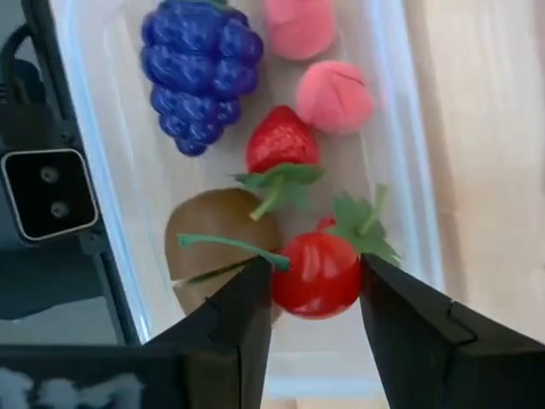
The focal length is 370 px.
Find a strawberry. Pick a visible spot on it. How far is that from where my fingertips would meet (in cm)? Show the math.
Where the fingertips would meet: at (317, 270), depth ≈ 10.9 cm
Strawberry: at (282, 152), depth ≈ 14.7 cm
Forward = object depth - fingertip depth = 14.7 - 10.9 = 3.8 cm
Right of the fingertips ≈ -1.0 cm
Down from the fingertips ≈ -4.0 cm
Straight-line distance = √(forward² + right² + down²) = √(3.8² + (-1.0)² + (-4.0)²) = 5.6 cm
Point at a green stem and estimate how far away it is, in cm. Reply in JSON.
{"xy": [279, 260], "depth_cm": 10.2}
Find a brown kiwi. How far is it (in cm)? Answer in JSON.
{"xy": [214, 215], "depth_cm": 15.2}
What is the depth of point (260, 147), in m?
0.149
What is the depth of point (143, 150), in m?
0.199
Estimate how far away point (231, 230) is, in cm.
15.1
